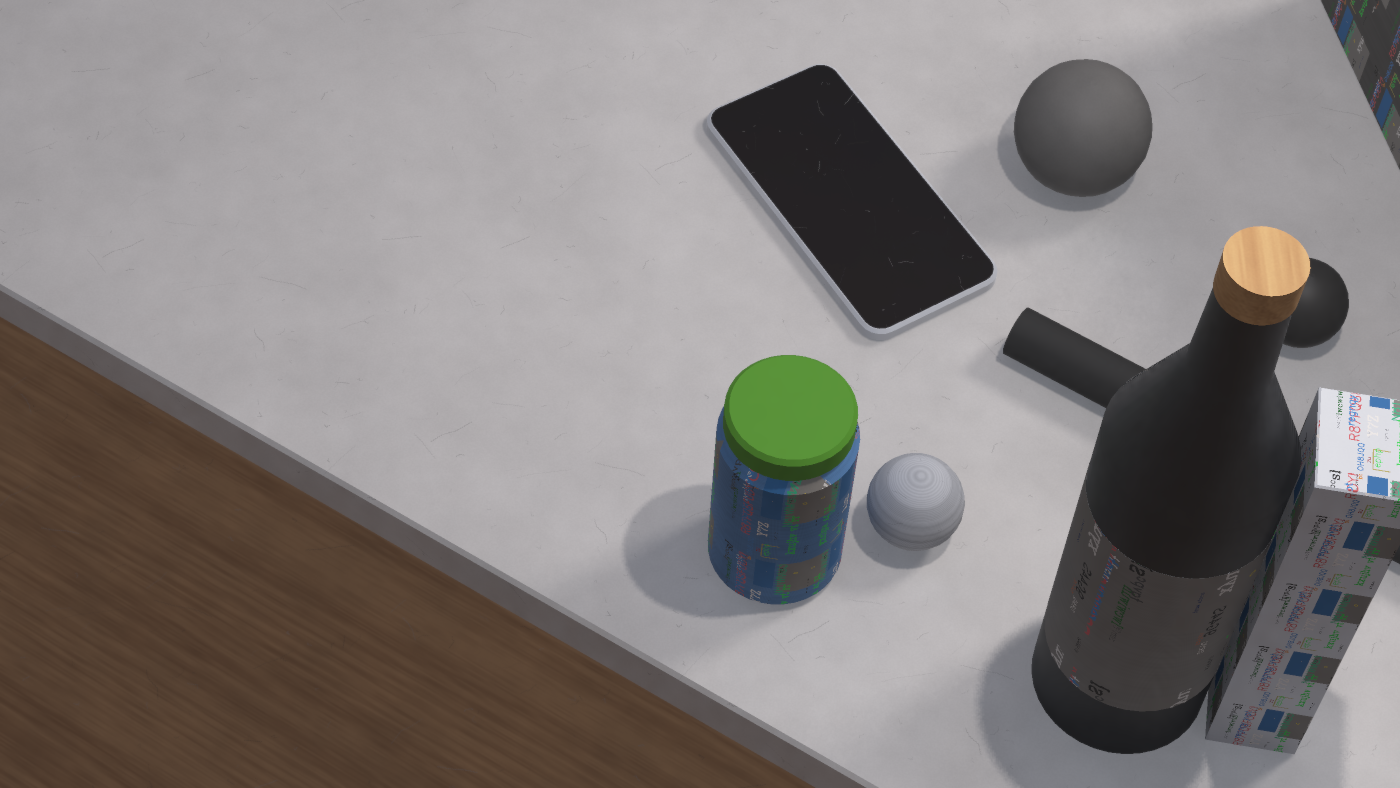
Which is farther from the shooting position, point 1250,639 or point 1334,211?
point 1334,211

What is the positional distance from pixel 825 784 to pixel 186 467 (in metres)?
0.996

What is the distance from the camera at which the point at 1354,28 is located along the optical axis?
1344 millimetres

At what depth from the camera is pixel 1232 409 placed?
0.948 meters

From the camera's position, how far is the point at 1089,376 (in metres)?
1.215

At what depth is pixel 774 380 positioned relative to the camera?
1091 millimetres

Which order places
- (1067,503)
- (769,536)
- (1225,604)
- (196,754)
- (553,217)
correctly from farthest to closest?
(196,754)
(553,217)
(1067,503)
(769,536)
(1225,604)

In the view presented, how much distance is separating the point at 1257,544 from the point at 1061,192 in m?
0.322

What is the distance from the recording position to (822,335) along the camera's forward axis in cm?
124.8

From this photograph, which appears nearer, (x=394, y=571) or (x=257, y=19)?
(x=257, y=19)

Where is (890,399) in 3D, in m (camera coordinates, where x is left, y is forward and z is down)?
(-0.089, 1.229, 0.003)

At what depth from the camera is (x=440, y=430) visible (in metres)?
1.210

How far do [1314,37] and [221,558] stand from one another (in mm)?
963

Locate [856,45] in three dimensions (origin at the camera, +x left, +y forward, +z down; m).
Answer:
(-0.080, 1.351, -0.178)

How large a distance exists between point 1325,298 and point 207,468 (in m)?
1.046

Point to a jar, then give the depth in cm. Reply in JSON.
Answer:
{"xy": [782, 479], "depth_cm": 107.8}

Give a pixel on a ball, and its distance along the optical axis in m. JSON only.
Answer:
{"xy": [1083, 128], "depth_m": 1.250}

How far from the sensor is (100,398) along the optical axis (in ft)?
6.739

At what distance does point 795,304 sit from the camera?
4.127 ft
